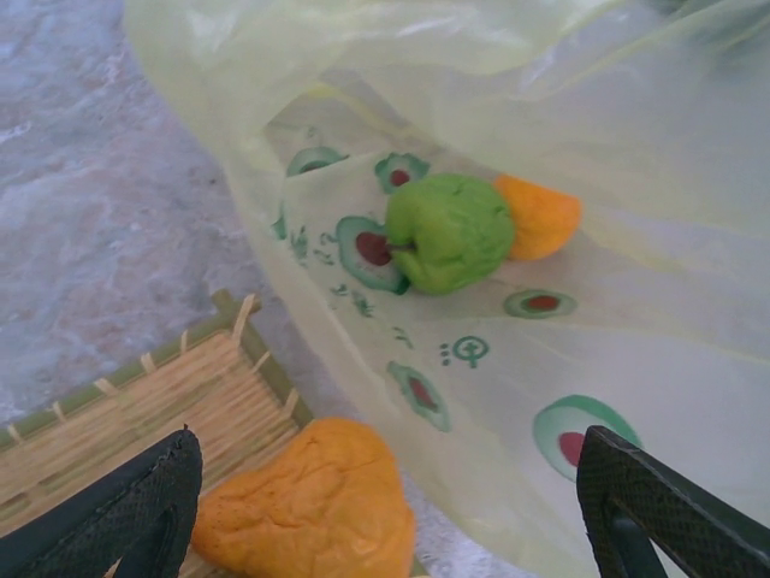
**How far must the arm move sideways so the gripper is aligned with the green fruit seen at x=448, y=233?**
0.033 metres right.

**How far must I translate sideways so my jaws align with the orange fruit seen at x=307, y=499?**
0.026 metres left.

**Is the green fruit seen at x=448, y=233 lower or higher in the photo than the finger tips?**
Higher.

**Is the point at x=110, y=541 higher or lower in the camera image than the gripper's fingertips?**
Lower.

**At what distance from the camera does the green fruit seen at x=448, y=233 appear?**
0.254 metres.

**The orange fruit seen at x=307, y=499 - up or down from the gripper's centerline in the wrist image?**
Down.

